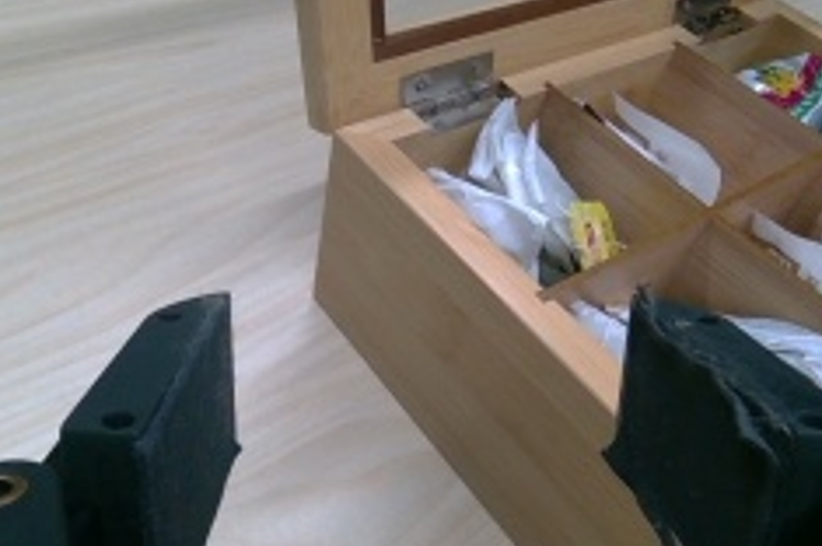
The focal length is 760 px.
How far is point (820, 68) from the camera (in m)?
0.304
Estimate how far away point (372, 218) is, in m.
0.223
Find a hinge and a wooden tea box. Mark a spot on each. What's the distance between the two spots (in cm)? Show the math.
Hinge: pixel (445, 92), depth ≈ 24.2 cm
Wooden tea box: pixel (627, 8), depth ≈ 27.6 cm
Difference in the image plane ≈ 8.1 cm
Depth difference = 27.6 - 24.2 = 3.4 cm
Distance = √(difference in the image plane² + depth difference²) = √(8.1² + 3.4²) = 8.8 cm
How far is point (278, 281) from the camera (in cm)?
28.0
